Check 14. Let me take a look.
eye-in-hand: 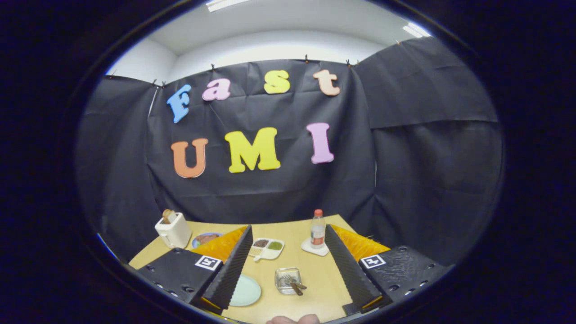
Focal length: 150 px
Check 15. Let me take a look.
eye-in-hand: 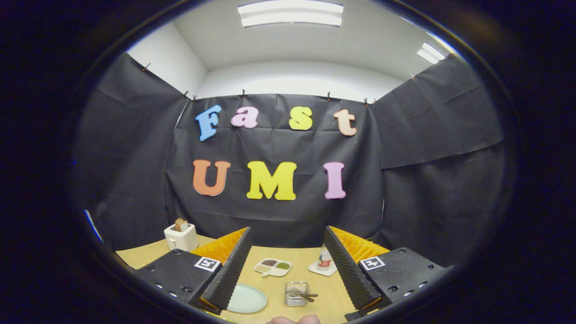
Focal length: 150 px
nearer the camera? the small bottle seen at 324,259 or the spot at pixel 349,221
the small bottle seen at 324,259

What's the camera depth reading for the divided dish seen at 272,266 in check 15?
50.2 cm

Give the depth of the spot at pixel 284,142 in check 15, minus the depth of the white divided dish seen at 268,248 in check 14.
47.5 cm

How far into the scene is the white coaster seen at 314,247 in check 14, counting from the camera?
51.3 cm

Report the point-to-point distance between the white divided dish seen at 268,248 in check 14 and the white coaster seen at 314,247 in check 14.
19.7 cm

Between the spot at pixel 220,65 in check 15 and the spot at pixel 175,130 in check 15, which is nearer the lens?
the spot at pixel 175,130 in check 15

